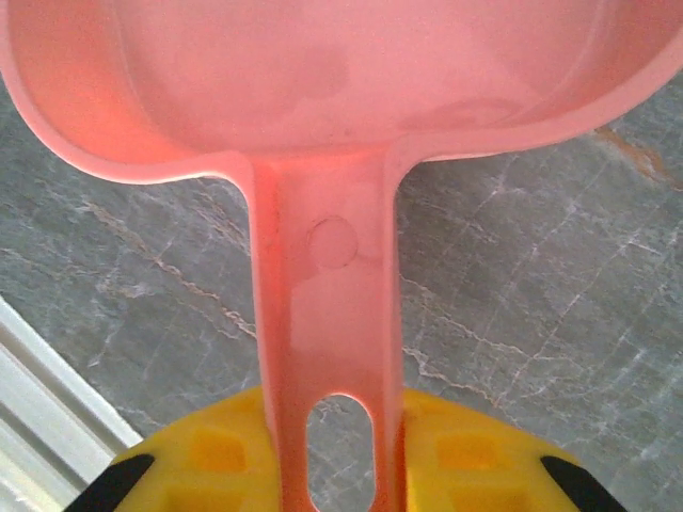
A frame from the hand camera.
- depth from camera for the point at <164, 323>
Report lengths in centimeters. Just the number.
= 14.5
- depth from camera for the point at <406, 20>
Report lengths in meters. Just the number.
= 0.103
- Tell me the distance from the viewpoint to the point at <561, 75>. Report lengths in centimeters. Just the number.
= 9.8
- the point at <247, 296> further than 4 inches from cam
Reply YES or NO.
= YES
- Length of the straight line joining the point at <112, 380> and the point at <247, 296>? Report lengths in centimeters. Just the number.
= 6.7
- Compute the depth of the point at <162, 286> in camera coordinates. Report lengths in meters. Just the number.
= 0.141
